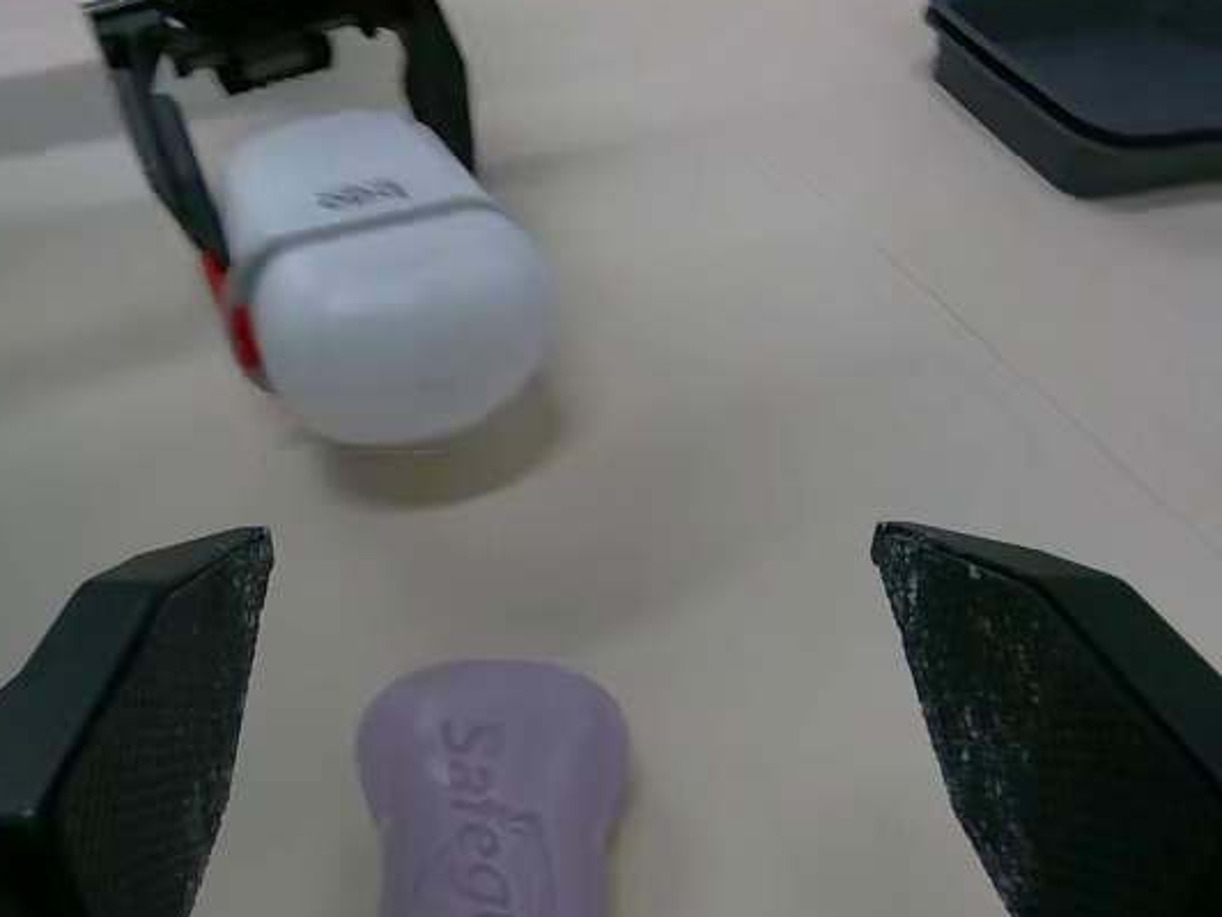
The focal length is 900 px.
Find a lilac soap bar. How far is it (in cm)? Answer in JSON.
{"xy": [495, 761], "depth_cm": 14.6}
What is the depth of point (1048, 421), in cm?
22.6
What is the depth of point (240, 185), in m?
0.218
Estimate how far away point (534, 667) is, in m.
0.162
